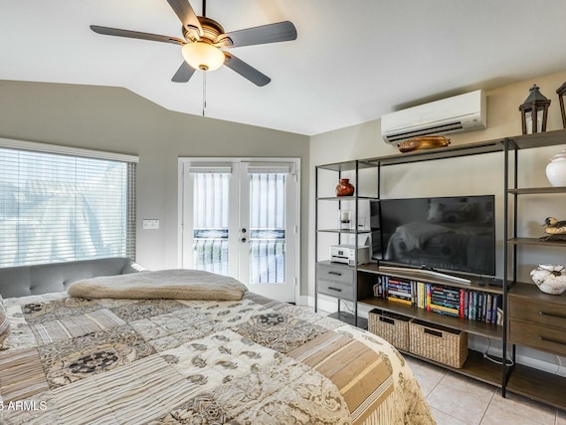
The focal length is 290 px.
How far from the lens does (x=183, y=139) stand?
12.5ft

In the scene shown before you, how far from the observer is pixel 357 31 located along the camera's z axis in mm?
1856

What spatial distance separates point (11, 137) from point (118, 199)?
1060 mm

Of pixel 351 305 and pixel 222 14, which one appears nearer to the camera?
pixel 222 14

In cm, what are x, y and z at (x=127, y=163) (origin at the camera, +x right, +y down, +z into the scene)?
(-185, -58, 352)

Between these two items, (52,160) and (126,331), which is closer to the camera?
(126,331)

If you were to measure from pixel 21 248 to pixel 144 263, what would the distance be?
1138mm

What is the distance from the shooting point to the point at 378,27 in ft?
5.90

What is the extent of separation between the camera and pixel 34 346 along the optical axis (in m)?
1.20

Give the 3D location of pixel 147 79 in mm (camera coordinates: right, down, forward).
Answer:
(-1400, -1384, 3044)

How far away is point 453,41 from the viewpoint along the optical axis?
72.7 inches

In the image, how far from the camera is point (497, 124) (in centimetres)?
235

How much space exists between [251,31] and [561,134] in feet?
6.68

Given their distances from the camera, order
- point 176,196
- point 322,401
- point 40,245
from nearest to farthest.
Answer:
point 322,401 < point 40,245 < point 176,196

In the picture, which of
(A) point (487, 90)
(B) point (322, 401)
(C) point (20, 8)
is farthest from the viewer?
(A) point (487, 90)

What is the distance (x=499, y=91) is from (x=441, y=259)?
149 cm

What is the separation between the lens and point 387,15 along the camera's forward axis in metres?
1.69

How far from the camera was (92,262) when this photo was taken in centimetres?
291

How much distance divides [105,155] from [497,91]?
392cm

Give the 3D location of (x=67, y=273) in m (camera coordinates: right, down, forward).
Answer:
(-1.98, 0.56, 2.72)

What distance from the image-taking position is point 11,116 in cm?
280

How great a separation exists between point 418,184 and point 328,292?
1.46m
